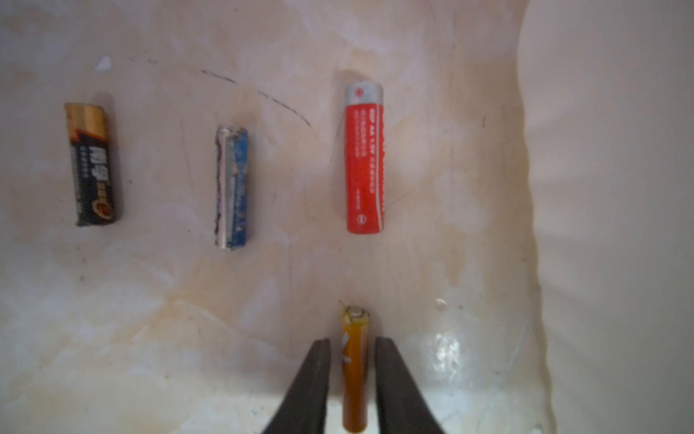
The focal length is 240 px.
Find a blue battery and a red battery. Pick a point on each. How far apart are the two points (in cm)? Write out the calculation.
Blue battery: at (232, 188), depth ≈ 8.8 cm
Red battery: at (364, 161), depth ≈ 8.2 cm
Gap across the image ≈ 4.8 cm
Depth gap = 8.8 − 8.2 = 0.6 cm
Straight-line distance = √(gap across the image² + depth gap²) = √(4.8² + 0.6²) = 4.8 cm
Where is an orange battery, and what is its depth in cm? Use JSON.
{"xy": [354, 369], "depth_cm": 9.3}
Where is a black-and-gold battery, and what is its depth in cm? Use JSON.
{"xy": [91, 165], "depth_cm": 9.1}
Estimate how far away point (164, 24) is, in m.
0.093
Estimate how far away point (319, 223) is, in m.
0.096
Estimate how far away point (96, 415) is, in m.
0.106
